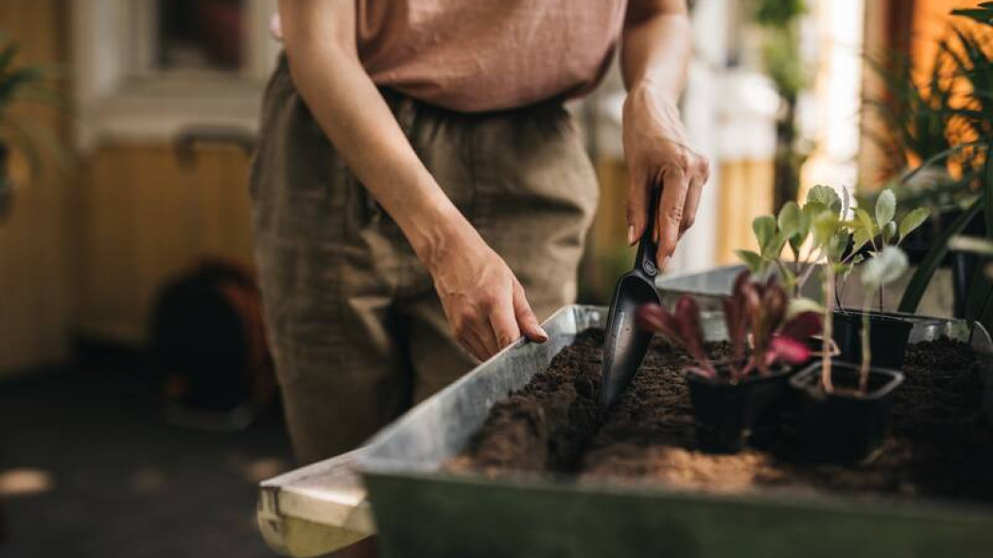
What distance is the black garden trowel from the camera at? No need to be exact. 1.5 m.
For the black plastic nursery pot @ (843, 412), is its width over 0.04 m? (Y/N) Y.
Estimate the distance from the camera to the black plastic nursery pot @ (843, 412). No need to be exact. 1.2 m.
